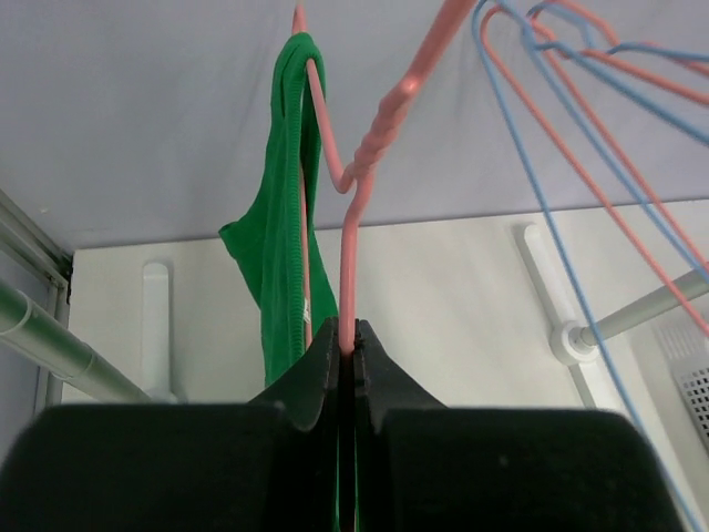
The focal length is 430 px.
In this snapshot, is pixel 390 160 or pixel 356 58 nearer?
pixel 356 58

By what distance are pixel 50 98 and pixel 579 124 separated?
537 mm

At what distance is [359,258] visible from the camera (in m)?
0.60

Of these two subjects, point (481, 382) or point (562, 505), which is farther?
point (481, 382)

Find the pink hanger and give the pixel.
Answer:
(352,211)

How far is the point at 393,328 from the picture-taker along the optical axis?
56.6 centimetres

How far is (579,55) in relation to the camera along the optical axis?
399 millimetres

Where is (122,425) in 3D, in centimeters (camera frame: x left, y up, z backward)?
(1.8, -1.2, -3.3)

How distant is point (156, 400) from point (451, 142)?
0.43 metres

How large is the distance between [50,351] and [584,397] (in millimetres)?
581

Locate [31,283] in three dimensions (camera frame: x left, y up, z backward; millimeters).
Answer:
(385, -16, -507)

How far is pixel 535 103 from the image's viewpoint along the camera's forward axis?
460mm

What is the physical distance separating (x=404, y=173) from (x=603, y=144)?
266 millimetres

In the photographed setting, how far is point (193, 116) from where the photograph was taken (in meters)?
0.40

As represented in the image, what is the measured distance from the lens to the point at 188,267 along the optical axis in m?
0.56

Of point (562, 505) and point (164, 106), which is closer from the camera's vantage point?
point (562, 505)

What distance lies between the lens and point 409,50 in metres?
0.37

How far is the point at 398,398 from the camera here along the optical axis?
7.9 centimetres
